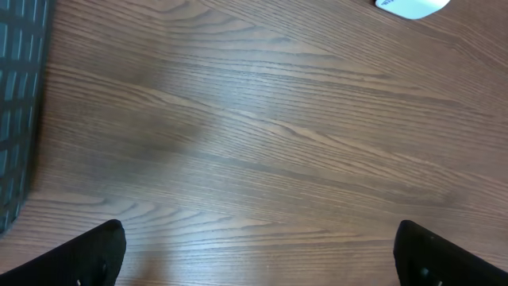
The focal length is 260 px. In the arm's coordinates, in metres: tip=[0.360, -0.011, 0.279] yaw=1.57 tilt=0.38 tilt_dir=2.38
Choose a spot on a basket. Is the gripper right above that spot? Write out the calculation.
Basket: at (16, 102)
Where the gripper would land: (201, 130)
Offset right in the picture ≈ -0.175 m
Offset up in the picture ≈ 0.041 m
Picture right, in the arm's axes = (cos(yaw), sin(yaw)) = (cos(1.57), sin(1.57)) = (0.001, 1.000)
Picture up, in the arm's axes = (-sin(yaw), cos(yaw)) = (-1.000, 0.001)
Move = offset right · picture right + offset up · picture up = -0.175 · (0.001, 1.000) + 0.041 · (-1.000, 0.001) = (-0.041, -0.175) m
Target = tip + move = (0.360, -0.011) + (-0.041, -0.175) = (0.319, -0.186) m
Length of the move = √((-0.041)² + (-0.175)²) = 0.180 m
Lined up (within 0.02 m)? 0.180 ≥ 0.02, so no
